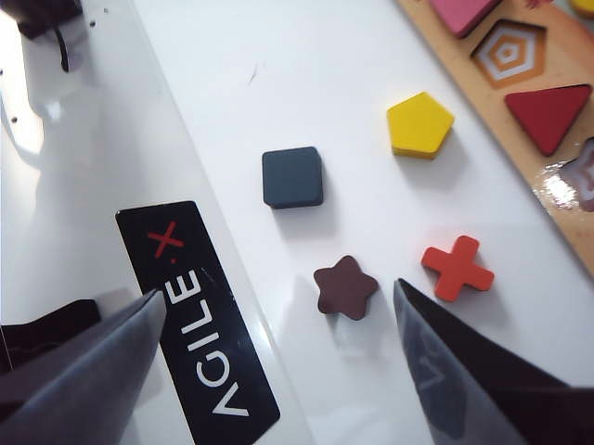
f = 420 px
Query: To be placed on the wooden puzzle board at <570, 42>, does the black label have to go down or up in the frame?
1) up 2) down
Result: 1)
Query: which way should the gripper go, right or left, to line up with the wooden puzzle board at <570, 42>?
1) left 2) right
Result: 2)
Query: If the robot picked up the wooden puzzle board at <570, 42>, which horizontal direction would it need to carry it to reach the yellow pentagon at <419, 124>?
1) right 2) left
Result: 2)
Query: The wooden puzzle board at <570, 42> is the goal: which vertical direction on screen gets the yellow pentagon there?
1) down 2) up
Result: 2)
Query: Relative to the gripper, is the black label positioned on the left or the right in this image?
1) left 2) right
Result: 1)
